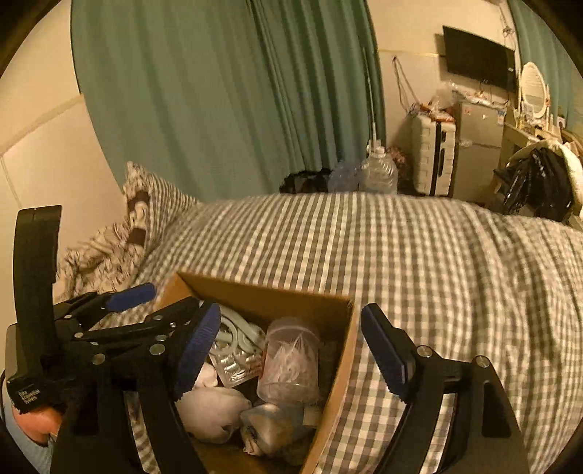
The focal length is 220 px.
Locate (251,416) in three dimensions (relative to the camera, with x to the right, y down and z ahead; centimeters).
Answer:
(-3.8, 16.9, 17.1)

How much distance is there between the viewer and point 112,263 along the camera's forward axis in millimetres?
379

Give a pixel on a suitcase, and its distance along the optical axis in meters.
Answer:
(434, 160), 1.264 meters

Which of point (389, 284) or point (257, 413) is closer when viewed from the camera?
point (257, 413)

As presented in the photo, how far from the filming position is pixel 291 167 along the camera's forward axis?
6.883 feet

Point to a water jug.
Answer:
[377,173]

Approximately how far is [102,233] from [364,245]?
0.595 metres

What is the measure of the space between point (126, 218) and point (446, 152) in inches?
68.75

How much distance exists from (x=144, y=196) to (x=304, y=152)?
1.847 meters

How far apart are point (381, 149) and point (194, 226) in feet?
4.095

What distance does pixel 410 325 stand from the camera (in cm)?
24.0

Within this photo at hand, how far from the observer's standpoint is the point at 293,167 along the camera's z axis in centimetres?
210.0

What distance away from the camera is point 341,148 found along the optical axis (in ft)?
6.242

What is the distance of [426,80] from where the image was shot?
118.1 centimetres

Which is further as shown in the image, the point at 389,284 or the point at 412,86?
the point at 412,86

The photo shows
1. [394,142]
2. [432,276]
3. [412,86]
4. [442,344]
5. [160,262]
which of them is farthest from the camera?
[394,142]

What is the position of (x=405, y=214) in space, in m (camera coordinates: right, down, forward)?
(0.209, -0.054, 0.372)

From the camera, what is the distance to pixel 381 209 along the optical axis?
15.62 inches

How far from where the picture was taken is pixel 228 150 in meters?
1.182
